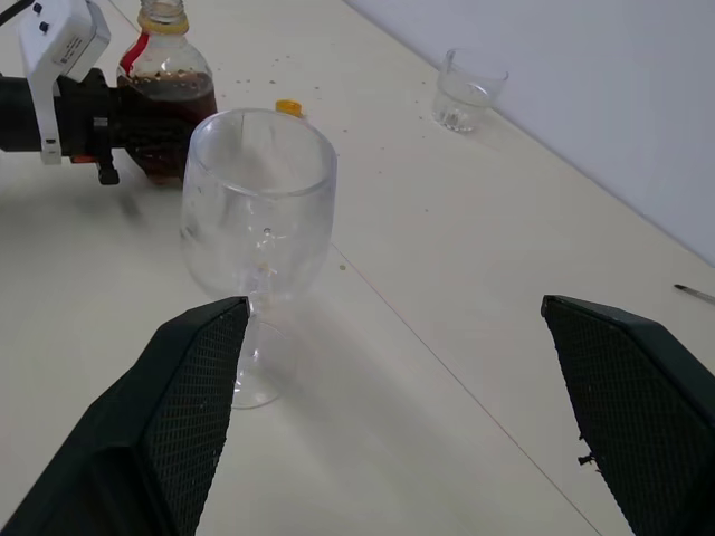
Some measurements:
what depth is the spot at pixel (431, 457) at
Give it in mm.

285 millimeters

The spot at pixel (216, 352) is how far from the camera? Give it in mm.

83 millimeters

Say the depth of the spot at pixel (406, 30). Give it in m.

0.708 meters

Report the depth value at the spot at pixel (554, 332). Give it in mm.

99 millimeters

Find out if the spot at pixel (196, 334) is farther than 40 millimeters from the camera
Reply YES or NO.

YES

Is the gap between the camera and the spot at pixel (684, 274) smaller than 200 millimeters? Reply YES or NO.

NO

